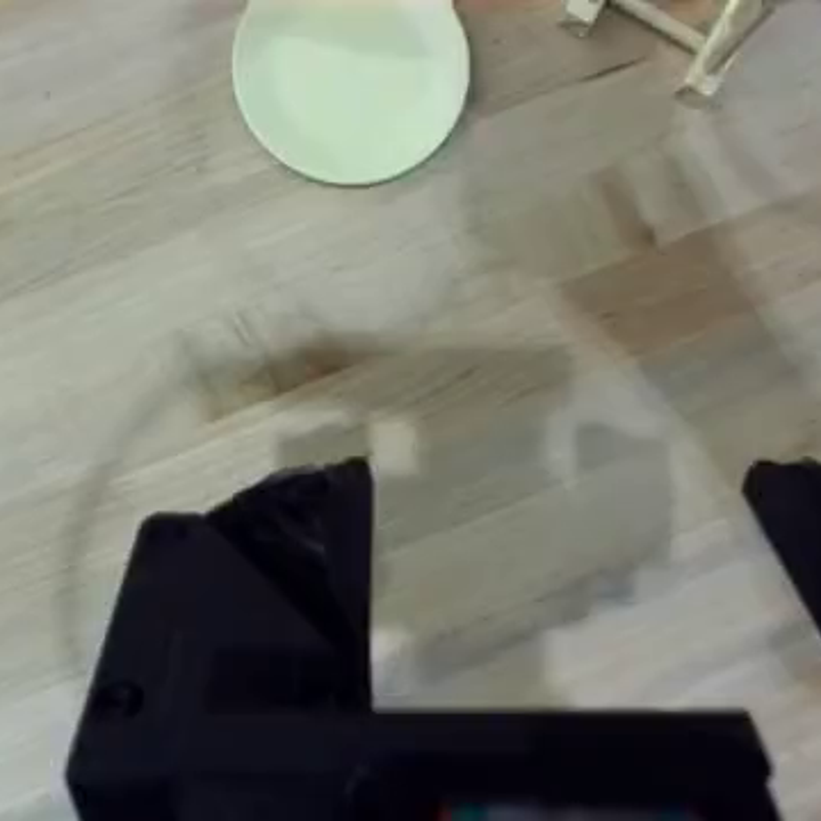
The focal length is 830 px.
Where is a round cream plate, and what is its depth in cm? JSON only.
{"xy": [350, 67], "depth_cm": 40.6}
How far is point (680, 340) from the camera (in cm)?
41.2
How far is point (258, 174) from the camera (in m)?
0.408
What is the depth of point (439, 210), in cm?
41.0
